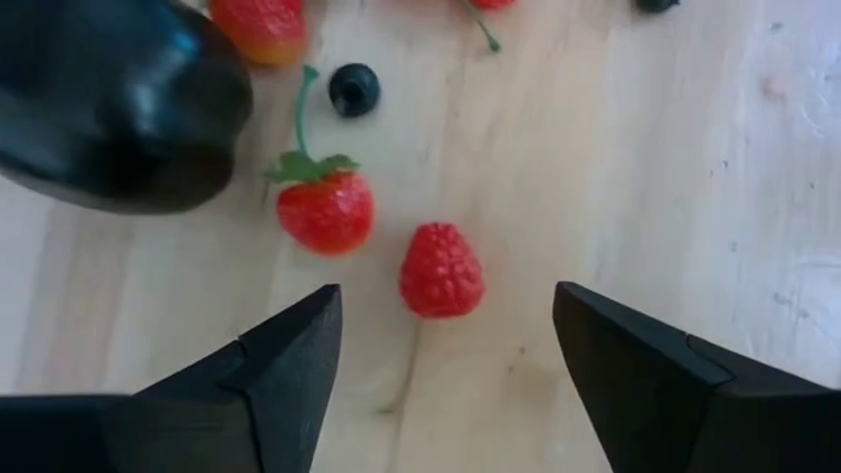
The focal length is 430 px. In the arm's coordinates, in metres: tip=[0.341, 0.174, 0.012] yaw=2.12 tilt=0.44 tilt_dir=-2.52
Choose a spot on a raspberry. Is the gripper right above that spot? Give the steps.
Raspberry: pixel (440, 268)
Where the gripper would land: (457, 305)
Gap right in the image ≈ -0.005 m
Gap up in the image ≈ 0.010 m
Image right, in the arm's axes = (cos(yaw), sin(yaw)) = (cos(2.12), sin(2.12)) = (-0.522, 0.853)
Image up, in the arm's axes = (-sin(yaw), cos(yaw)) = (-0.853, -0.522)
Move = gap right × image right + gap up × image up = -0.005 × (-0.522, 0.853) + 0.010 × (-0.853, -0.522) = (-0.006, -0.009) m
Goal = tip + move = (0.341, 0.174) + (-0.006, -0.009) = (0.335, 0.165) m
Length of the move = √((-0.006)² + (-0.009)²) = 0.011 m
Lined up (within 0.02 m)? 0.011 < 0.02, so yes
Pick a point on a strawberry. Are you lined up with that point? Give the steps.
Strawberry: pixel (325, 208)
Where the gripper would land: (457, 305)
Gap right in the image ≈ -0.036 m
Gap up in the image ≈ 0.026 m
Image right, in the arm's axes = (cos(yaw), sin(yaw)) = (cos(2.12), sin(2.12)) = (-0.522, 0.853)
Image up, in the arm's axes = (-sin(yaw), cos(yaw)) = (-0.853, -0.522)
Move = gap right × image right + gap up × image up = -0.036 × (-0.522, 0.853) + 0.026 × (-0.853, -0.522) = (-0.003, -0.044) m
Goal = tip + move = (0.341, 0.174) + (-0.003, -0.044) = (0.338, 0.130) m
Length of the move = √((-0.003)² + (-0.044)²) = 0.044 m
Lined up (within 0.02 m)? 0.044 ≥ 0.02, so no
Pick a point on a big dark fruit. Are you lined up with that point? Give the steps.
Big dark fruit: pixel (120, 97)
Where the gripper would land: (457, 305)
Gap right in the image ≈ -0.070 m
Gap up in the image ≈ 0.044 m
Image right, in the arm's axes = (cos(yaw), sin(yaw)) = (cos(2.12), sin(2.12)) = (-0.522, 0.853)
Image up, in the arm's axes = (-sin(yaw), cos(yaw)) = (-0.853, -0.522)
Move = gap right × image right + gap up × image up = -0.070 × (-0.522, 0.853) + 0.044 × (-0.853, -0.522) = (-0.001, -0.083) m
Goal = tip + move = (0.341, 0.174) + (-0.001, -0.083) = (0.340, 0.091) m
Length of the move = √((-0.001)² + (-0.083)²) = 0.083 m
Lined up (within 0.02 m)? 0.083 ≥ 0.02, so no
